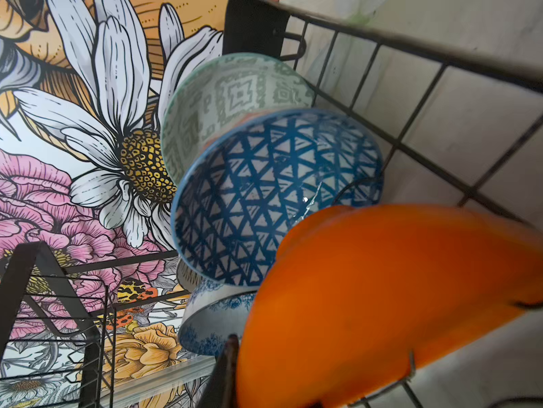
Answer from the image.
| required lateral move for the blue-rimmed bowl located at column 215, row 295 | Left |
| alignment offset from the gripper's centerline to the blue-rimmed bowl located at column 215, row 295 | Left: 3 centimetres and down: 4 centimetres |
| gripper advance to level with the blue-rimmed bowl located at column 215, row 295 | 7 centimetres |
